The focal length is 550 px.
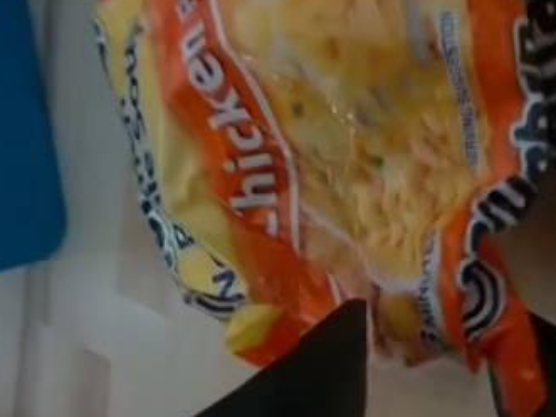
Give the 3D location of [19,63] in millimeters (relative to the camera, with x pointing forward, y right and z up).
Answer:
(224, -93, 53)

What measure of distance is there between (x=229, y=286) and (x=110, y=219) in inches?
4.43

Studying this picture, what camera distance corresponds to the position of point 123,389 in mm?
213

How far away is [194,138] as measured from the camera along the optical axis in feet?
0.345

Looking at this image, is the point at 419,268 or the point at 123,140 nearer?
the point at 419,268

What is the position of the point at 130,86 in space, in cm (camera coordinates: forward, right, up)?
(11.9, -2.9, 2.5)

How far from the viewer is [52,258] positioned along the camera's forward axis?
23.3cm

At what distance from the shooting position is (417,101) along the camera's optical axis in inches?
3.17

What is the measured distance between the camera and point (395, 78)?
0.081 m

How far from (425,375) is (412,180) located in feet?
0.247

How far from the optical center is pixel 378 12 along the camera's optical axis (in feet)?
0.260

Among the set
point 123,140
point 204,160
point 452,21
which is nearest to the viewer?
point 452,21

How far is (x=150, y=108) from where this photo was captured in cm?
11.2

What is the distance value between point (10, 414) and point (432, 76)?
25.6cm

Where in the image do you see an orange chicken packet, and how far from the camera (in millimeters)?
(345, 125), 88 millimeters

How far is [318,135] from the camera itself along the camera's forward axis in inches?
3.60

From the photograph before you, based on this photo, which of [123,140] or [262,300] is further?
[123,140]
